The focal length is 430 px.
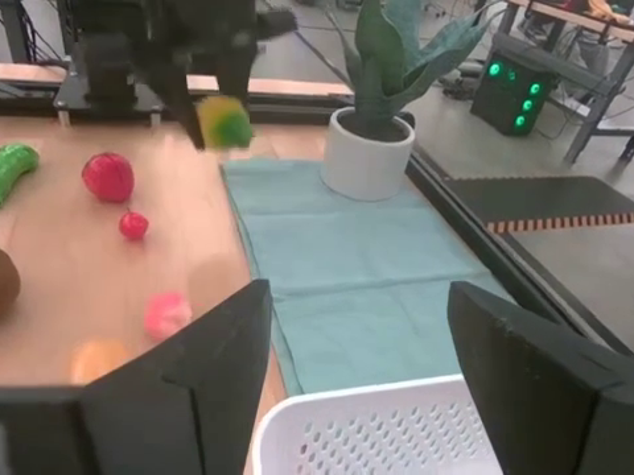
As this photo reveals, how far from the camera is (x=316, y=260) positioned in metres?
0.395

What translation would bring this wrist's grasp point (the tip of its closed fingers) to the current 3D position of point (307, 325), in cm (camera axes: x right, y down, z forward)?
(-1.7, 5.0, 22.4)

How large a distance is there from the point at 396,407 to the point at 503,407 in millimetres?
137

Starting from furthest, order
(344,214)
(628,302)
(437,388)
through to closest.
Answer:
(628,302)
(344,214)
(437,388)

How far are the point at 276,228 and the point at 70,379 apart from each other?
0.737 ft

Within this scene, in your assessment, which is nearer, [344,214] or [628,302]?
[344,214]

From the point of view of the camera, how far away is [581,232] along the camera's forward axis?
219.9 cm

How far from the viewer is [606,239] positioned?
2.191 m

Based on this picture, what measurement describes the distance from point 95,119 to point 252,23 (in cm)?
32.8

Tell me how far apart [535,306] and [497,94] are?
320.9 cm

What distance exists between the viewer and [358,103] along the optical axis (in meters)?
0.463

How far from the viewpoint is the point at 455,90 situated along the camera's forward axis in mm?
3574

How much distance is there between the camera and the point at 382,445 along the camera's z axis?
0.701 feet

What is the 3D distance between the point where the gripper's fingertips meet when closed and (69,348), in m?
0.254

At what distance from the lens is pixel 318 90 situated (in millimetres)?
726

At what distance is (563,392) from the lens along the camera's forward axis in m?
0.062

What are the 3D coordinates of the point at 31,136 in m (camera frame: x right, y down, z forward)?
(-0.330, -0.117, 0.486)

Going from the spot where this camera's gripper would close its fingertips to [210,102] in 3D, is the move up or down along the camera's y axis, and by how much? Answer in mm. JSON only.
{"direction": "up", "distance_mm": 133}

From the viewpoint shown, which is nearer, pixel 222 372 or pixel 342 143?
pixel 222 372

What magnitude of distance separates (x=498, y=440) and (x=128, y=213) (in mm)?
359

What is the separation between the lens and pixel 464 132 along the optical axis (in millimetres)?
3002

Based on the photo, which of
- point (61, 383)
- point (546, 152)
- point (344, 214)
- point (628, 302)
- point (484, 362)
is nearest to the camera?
point (484, 362)

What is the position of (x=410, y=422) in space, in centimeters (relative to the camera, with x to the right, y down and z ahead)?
(4.6, 9.3, 21.5)

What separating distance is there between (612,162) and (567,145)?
30.8 centimetres

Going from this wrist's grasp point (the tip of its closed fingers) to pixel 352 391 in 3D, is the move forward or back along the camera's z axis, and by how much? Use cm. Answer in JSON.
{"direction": "forward", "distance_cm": 8.8}

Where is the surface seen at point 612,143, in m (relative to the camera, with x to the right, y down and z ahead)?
(2.214, -0.708, 3.214)

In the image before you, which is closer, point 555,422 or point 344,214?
point 555,422
